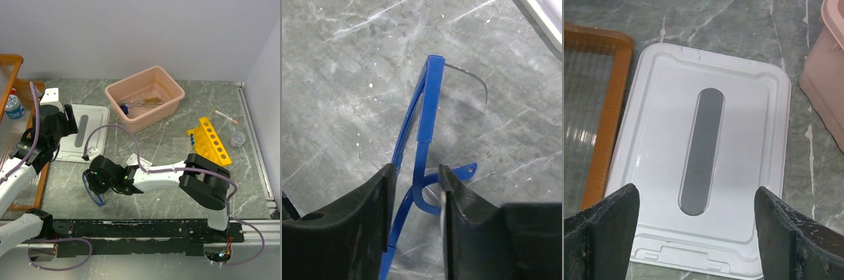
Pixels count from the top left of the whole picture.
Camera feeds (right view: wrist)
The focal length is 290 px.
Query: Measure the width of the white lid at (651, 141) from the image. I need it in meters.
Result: 0.212 meters.
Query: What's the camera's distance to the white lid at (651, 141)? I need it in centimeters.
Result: 36.9 centimeters.
